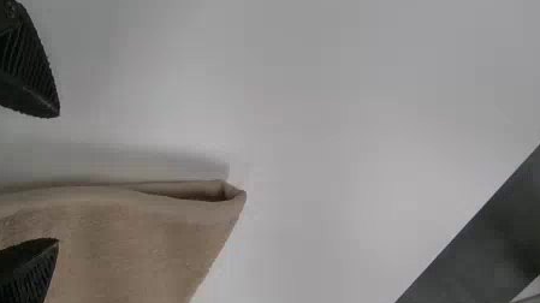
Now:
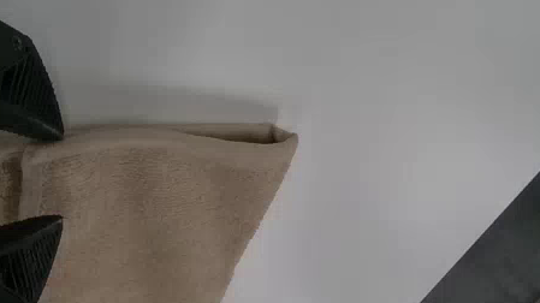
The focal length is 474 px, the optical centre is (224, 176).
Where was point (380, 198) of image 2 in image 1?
[330, 236]
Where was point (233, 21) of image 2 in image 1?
[188, 87]
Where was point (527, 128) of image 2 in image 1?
[467, 171]
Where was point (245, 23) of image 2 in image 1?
[199, 88]
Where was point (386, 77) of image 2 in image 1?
[333, 131]
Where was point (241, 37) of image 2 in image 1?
[195, 101]
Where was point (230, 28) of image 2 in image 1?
[184, 93]
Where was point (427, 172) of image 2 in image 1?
[374, 212]
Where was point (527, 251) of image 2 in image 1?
[482, 269]
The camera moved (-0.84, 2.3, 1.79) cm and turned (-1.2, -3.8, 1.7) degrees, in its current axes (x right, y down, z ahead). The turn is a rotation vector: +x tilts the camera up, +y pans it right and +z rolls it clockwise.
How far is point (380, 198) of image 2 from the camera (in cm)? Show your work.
Match in image 1: (330, 236)
Lens distortion: small
Corrected for the turn = (330, 236) rotated by (1.2, 3.8, -1.7) degrees = (365, 223)
Shift in y = 223 − 198 = 25 px
Pixels from centre = 223 − 176 = 47 px
Depth = (focal length × move down − pixels from centre × move ahead) / shift = (474 × 2.3 − 47 × 1.79) / 25 = (1090.2 − 84.13) / 25 = 1006.07 / 25 = 40.2 cm
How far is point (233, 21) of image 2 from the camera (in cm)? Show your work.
Match in image 1: (188, 87)
Lens distortion: small
Corrected for the turn = (188, 87) rotated by (1.2, 3.8, -1.7) degrees = (217, 78)
Shift in y = 78 − 21 = 57 px
Pixels from centre = 78 − 176 = -98 px
Depth = (focal length × move down − pixels from centre × move ahead) / shift = (474 × 2.3 − (-98) × 1.79) / 57 = (1090.2 − (-175.42)) / 57 = 1265.62 / 57 = 22.2 cm
